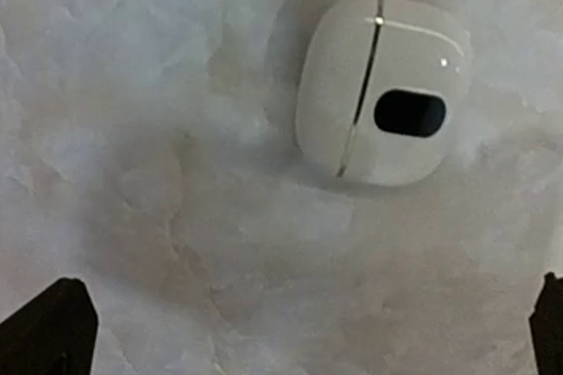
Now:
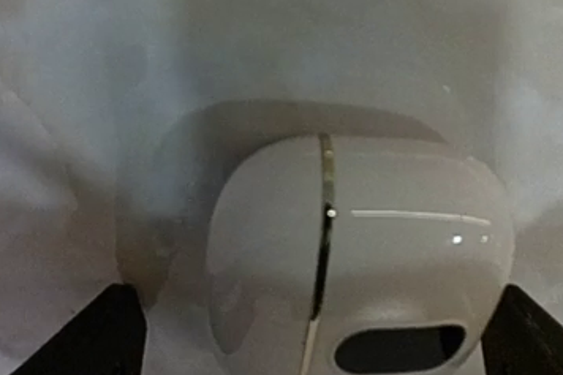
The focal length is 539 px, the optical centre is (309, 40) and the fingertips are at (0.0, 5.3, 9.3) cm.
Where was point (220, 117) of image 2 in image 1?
out of view
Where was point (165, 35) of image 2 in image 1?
out of view
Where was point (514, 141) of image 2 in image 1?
[473, 23]
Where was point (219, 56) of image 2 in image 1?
out of view
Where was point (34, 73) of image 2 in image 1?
out of view
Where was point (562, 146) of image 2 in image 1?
[502, 30]
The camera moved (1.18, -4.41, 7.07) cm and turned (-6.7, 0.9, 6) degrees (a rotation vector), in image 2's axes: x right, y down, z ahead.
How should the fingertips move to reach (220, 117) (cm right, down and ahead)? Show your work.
In image 1: out of view, so can't triangulate
Depth by eye ≈ 7.9 cm
Right of the camera = (x - centre x) × depth / focal length = (220 - 309) × 7.9 / 539 = -1.3 cm
Down from the camera = (y - centre y) × depth / focal length = (117 - 40) × 7.9 / 539 = 1.1 cm
From the fingertips = (right, down, depth) - fingertips = (-1.3, 1.1, 7.9) - (0.0, 5.3, 9.3) = (-1.3, -4.2, -1.4) cm
Between the fingers? no
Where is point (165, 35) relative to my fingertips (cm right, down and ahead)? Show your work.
In image 1: out of view, so can't triangulate
Depth by eye ≈ 7.3 cm
Right of the camera = (x - centre x) × depth / focal length = (165 - 309) × 7.3 / 539 = -2.0 cm
Down from the camera = (y - centre y) × depth / focal length = (35 - 40) × 7.3 / 539 = -0.1 cm
From the fingertips = (right, down, depth) - fingertips = (-2.0, -0.1, 7.3) - (0.0, 5.3, 9.3) = (-2.0, -5.4, -2.0) cm
Between the fingers? no
